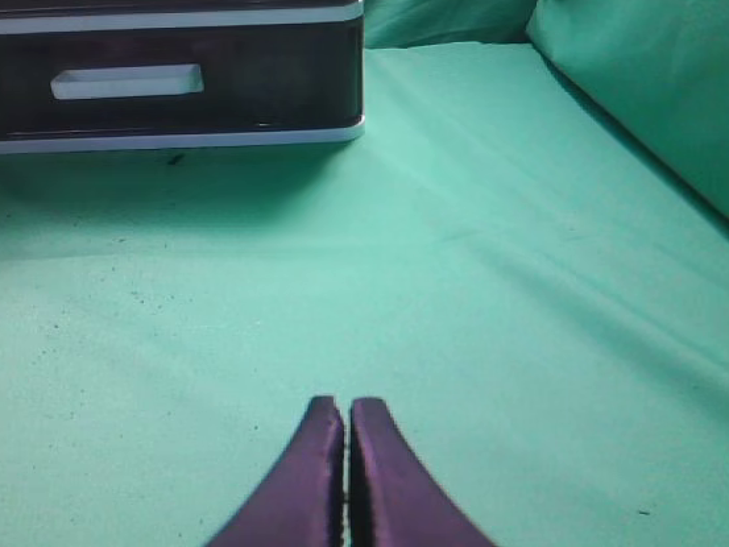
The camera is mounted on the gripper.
> So which is further, pixel x=251, y=179 or pixel x=352, y=244?
pixel x=251, y=179
> Report the depth value at the bottom drawer at x=148, y=82. In millimetres, please.
roughly 447 millimetres
> Please determine how far apart the bottom drawer at x=148, y=82 and pixel x=579, y=154 are. In millimetres, please.
roughly 318 millimetres
> the depth at pixel x=579, y=154? In millimetres, please.
roughly 487 millimetres
> Answer this for the image: pixel x=616, y=458 closer to the camera than pixel x=562, y=299?
yes
> Depth estimate for pixel x=443, y=261, please. In millimetres, please.
roughly 394 millimetres
> Guess how far pixel x=641, y=53 is from the lens. In millimetres, please.
roughly 473 millimetres
